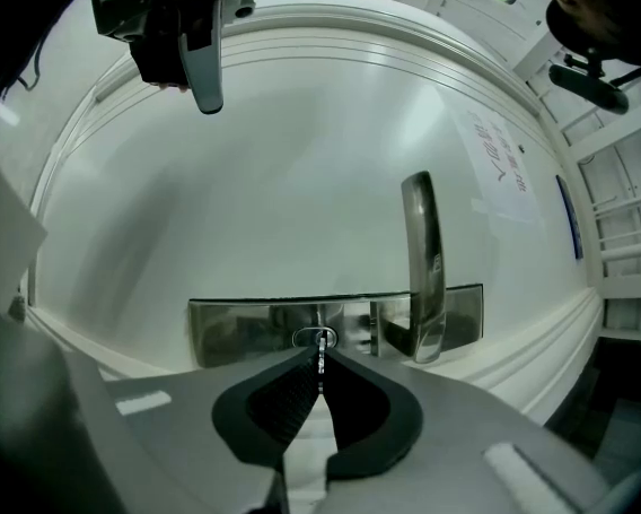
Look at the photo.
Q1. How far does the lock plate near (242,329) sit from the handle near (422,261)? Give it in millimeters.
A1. About 159 mm.

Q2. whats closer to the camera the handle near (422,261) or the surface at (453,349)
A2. The handle near (422,261).

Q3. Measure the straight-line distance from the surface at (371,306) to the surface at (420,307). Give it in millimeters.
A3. About 52 mm.

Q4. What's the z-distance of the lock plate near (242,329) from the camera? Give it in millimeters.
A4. About 141 mm.

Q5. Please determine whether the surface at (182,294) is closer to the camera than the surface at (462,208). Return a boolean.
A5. True

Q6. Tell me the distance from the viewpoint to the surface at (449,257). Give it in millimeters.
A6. About 170 mm.

